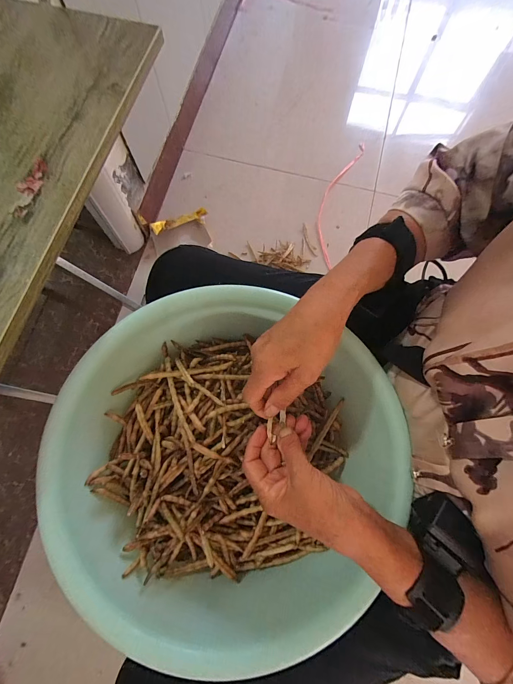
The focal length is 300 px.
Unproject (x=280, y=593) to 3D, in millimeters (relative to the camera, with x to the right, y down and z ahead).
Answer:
(24, 244, 289)

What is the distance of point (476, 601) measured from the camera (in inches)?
9.12

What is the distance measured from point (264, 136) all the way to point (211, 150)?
7.71 inches

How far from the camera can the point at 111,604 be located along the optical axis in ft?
0.813

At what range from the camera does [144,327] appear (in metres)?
0.308

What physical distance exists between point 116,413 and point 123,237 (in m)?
0.619

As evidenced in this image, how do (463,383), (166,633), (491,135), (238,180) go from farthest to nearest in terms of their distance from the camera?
(238,180) → (491,135) → (166,633) → (463,383)

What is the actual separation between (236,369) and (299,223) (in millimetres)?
709

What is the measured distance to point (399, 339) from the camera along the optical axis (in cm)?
33.9

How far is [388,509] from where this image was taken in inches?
11.59

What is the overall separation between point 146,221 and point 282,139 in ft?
1.875

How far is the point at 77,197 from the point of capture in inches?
10.60

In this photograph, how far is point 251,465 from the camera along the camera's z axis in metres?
0.286

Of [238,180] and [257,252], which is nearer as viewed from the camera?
[257,252]

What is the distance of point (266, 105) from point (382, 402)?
1.113m

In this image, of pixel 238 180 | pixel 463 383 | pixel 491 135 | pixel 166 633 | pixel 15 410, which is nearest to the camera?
pixel 463 383

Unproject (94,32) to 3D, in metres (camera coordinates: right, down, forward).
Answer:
(-0.173, -0.333, 0.320)

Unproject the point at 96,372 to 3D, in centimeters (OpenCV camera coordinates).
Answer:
(-15.9, 3.1, 29.6)

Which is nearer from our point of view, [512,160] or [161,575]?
[512,160]

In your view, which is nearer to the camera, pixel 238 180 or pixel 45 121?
pixel 45 121

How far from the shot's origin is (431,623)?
22.4 cm

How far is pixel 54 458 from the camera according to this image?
0.888ft

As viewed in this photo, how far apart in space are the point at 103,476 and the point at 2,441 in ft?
2.007
